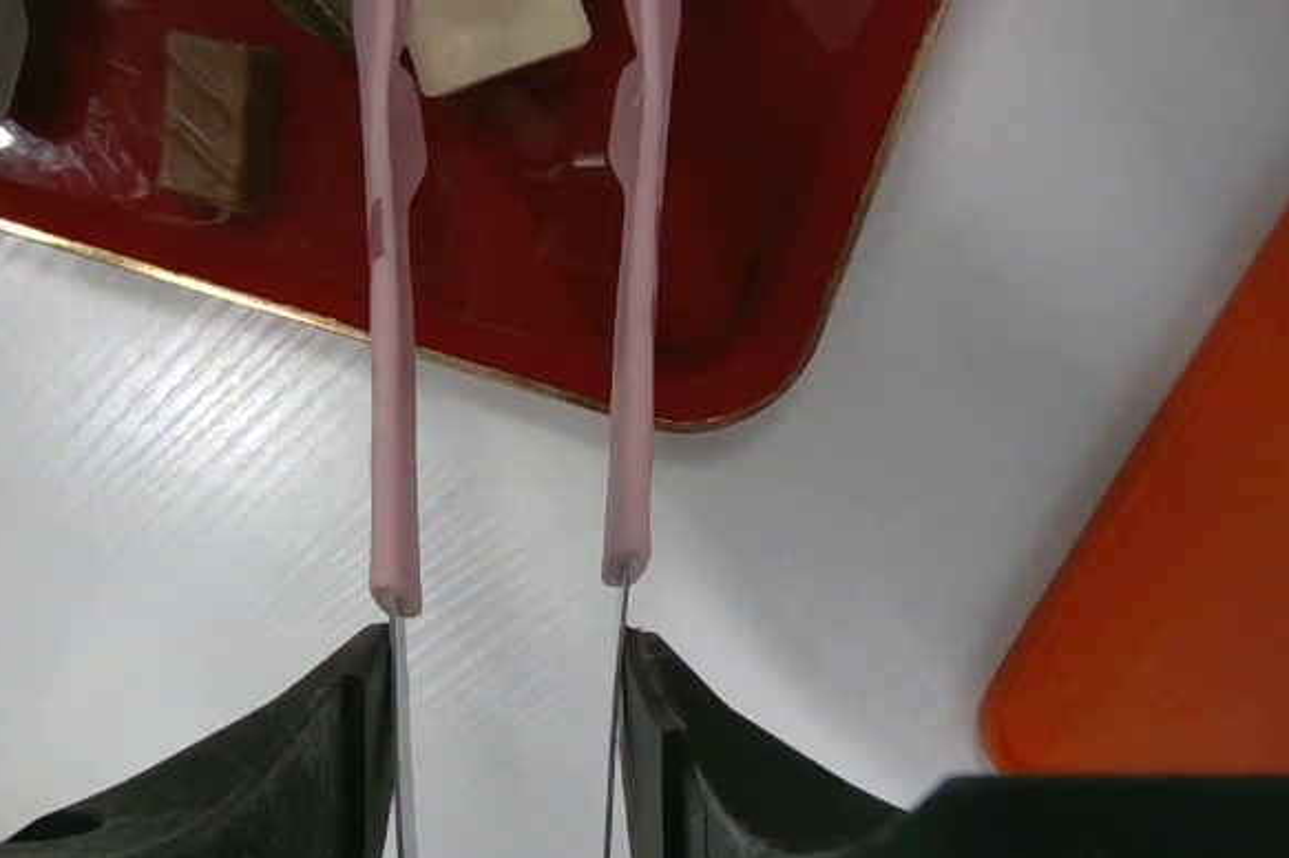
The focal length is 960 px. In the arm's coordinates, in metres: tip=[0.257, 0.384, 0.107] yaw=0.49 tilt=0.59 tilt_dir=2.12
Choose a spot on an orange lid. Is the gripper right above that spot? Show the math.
Orange lid: pixel (1243, 642)
Where the gripper would land: (544, 492)
Gap right in the picture: about 0.183 m
Gap up in the picture: about -0.040 m
Picture right, in the arm's axes = (cos(yaw), sin(yaw)) = (cos(0.49), sin(0.49)) = (0.882, 0.471)
Picture up, in the arm's axes = (-sin(yaw), cos(yaw)) = (-0.471, 0.882)
Move = gap right * picture right + gap up * picture up = 0.183 * (0.882, 0.471) + (-0.040) * (-0.471, 0.882) = (0.180, 0.051) m
Goal = tip + move = (0.257, 0.384) + (0.180, 0.051) = (0.437, 0.435) m
Length of the move = sqrt(0.180^2 + 0.051^2) = 0.187 m
Lined up (within 0.02 m)? 0.187 >= 0.02, so no
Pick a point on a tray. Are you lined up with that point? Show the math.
Tray: pixel (801, 67)
Where the gripper would land: (544, 492)
Gap right in the picture: about 0.058 m
Gap up in the picture: about 0.097 m
Picture right, in the arm's axes = (cos(yaw), sin(yaw)) = (cos(0.49), sin(0.49)) = (0.882, 0.471)
Picture up, in the arm's axes = (-sin(yaw), cos(yaw)) = (-0.471, 0.882)
Move = gap right * picture right + gap up * picture up = 0.058 * (0.882, 0.471) + 0.097 * (-0.471, 0.882) = (0.005, 0.113) m
Goal = tip + move = (0.257, 0.384) + (0.005, 0.113) = (0.262, 0.497) m
Length of the move = sqrt(0.005^2 + 0.113^2) = 0.113 m
Lined up (within 0.02 m)? 0.113 >= 0.02, so no
